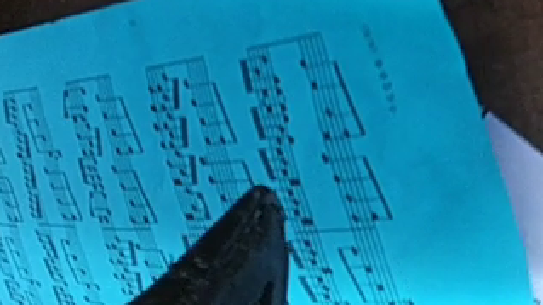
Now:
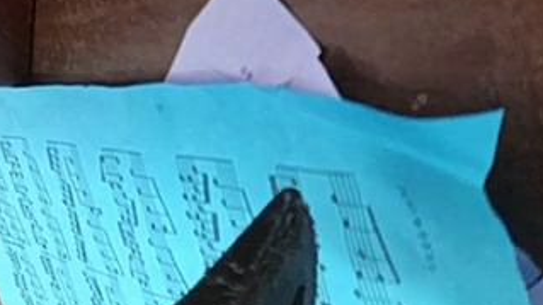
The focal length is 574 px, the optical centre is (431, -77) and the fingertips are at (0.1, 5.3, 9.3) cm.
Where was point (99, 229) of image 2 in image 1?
[57, 173]
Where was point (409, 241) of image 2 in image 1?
[371, 85]
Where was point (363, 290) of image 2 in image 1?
[330, 152]
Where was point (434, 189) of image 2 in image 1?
[395, 25]
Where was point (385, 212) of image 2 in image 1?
[350, 62]
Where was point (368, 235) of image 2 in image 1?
[334, 91]
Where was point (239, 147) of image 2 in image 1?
[211, 40]
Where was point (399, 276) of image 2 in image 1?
[363, 127]
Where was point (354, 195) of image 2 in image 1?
[321, 53]
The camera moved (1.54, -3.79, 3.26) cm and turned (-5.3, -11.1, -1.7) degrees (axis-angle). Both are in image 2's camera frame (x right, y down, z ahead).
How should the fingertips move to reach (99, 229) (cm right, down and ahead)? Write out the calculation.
Match in image 1: (57, 173)
Lens distortion: too large to triangulate
Estimated depth ~ 15.8 cm
Right of the camera ~ -11.6 cm
Down from the camera ~ 10.7 cm
From the fingertips = (right, down, depth) - fingertips = (-11.6, 10.7, 15.8) - (0.1, 5.3, 9.3) = (-11.7, 5.4, 6.5) cm
Between the fingers? no
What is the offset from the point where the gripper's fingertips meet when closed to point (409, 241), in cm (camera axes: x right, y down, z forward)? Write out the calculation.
Match in image 1: (371, 85)
Lens distortion: too large to triangulate
Estimated depth ~ 10.5 cm
Right of the camera ~ -0.5 cm
Down from the camera ~ 6.5 cm
From the fingertips = (right, down, depth) - fingertips = (-0.5, 6.5, 10.5) - (0.1, 5.3, 9.3) = (-0.6, 1.2, 1.2) cm
Between the fingers? maybe
